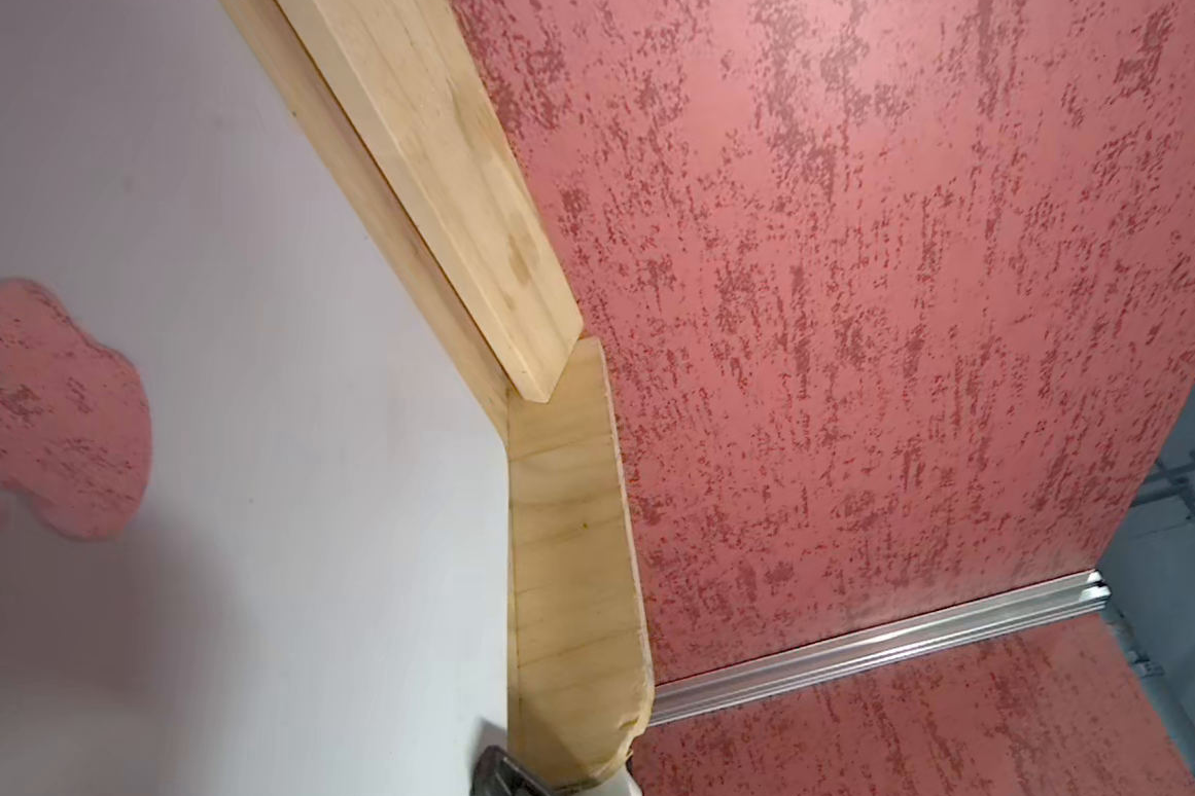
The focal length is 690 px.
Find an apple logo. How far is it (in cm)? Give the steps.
Location: (38, 415)
Opposite edges: (14, 278), (31, 514)
Apparent size = √((31 − 14)² + (514 − 278)²) = 237 px
Actual size ≈ 3.0 cm
Depth = focal length × actual size / apparent size = 690 × 3.0 / 237 = 8.7 cm
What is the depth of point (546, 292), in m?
0.325
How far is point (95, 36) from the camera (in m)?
0.115
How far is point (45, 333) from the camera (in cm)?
9.4
